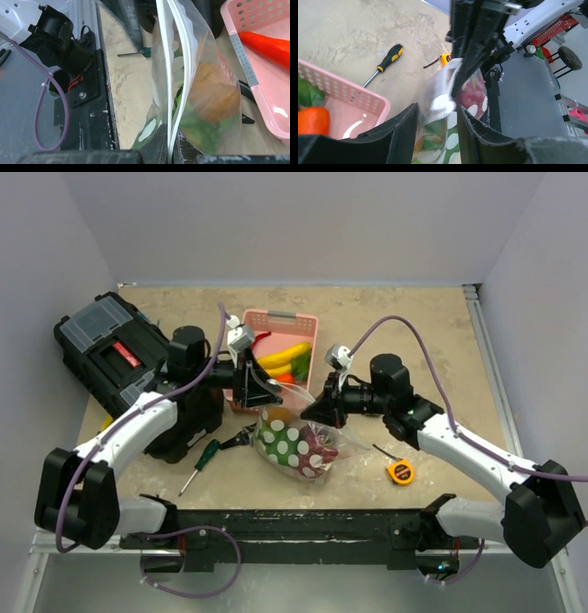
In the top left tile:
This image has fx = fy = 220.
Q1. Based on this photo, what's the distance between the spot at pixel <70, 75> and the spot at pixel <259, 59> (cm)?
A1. Around 39.1 cm.

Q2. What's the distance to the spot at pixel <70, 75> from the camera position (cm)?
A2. Roughly 51.3 cm.

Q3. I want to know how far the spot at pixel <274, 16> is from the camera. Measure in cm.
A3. Looks like 33.1 cm.

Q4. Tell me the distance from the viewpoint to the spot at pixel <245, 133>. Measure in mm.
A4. I'd say 295 mm.

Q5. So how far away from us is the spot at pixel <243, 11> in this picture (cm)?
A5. Close to 32.2 cm.

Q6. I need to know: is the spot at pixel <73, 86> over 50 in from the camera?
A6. Nope

